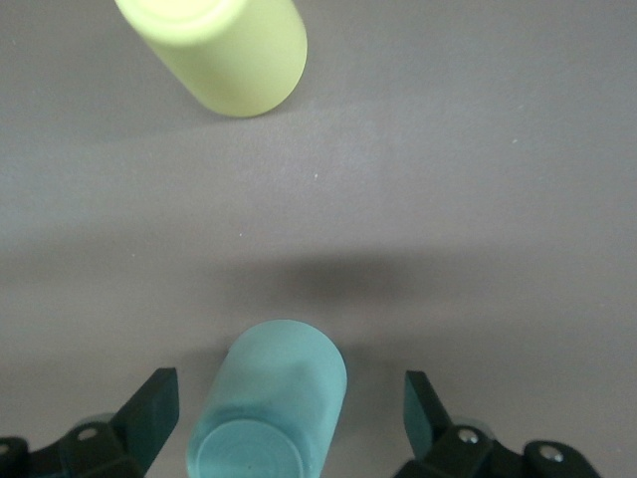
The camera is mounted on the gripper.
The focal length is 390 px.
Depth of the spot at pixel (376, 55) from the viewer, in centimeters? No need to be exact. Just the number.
22
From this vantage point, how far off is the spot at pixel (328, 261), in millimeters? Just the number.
227
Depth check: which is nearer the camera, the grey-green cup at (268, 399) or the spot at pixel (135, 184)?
grey-green cup at (268, 399)
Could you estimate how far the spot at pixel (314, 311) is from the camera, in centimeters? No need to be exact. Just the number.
23
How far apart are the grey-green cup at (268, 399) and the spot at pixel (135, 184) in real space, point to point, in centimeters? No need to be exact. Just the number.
16
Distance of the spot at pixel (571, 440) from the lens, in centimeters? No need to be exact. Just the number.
22
